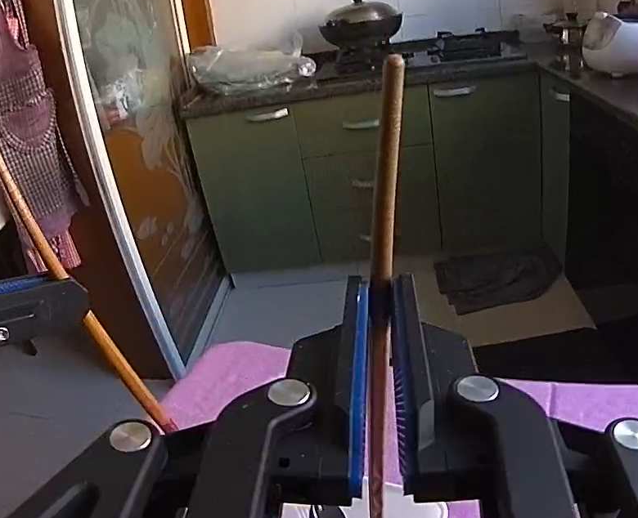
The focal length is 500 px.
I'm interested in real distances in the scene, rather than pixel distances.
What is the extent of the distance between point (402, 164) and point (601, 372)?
984mm

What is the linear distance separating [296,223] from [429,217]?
50.4 centimetres

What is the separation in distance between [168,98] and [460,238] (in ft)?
3.97

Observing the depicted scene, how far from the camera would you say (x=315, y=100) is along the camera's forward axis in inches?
65.18

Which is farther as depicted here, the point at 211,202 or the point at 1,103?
the point at 211,202

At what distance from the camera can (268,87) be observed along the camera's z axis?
1.73 m

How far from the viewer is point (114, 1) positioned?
1.29 metres

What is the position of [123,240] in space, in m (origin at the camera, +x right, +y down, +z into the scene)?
(-0.539, -0.036, 1.322)

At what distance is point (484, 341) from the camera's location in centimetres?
157.5

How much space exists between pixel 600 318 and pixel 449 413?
149.2 centimetres

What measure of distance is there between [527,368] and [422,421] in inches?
58.90

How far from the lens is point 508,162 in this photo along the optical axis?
1.71 metres

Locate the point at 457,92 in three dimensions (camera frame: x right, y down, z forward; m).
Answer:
(0.467, -0.557, 1.590)

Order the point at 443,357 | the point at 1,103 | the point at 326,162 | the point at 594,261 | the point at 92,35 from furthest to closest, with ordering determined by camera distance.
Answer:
the point at 326,162
the point at 594,261
the point at 92,35
the point at 1,103
the point at 443,357

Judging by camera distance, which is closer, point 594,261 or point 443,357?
point 443,357

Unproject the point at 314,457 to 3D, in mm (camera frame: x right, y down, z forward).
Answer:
(-1, 32, 77)

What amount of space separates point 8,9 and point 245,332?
1340 millimetres

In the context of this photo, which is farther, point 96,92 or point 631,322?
point 96,92

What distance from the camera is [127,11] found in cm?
136.9

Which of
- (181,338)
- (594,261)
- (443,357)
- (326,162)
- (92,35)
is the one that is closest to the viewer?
(443,357)

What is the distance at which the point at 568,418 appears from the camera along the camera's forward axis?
433 millimetres

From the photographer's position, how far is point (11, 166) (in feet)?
3.79

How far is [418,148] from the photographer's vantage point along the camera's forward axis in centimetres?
171.2
